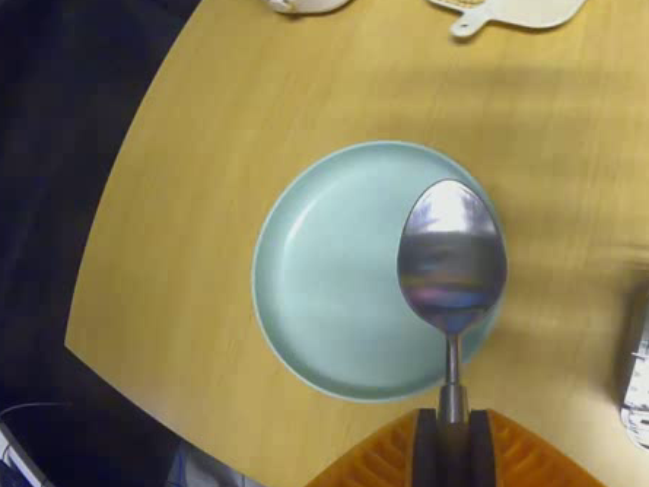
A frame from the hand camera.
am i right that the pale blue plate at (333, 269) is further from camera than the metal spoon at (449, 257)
Yes

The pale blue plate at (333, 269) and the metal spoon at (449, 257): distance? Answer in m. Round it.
0.23 metres

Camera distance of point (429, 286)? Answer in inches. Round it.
6 inches

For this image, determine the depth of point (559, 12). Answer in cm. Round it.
33 centimetres

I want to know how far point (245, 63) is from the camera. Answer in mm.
519 millimetres

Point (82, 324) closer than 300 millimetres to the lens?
No

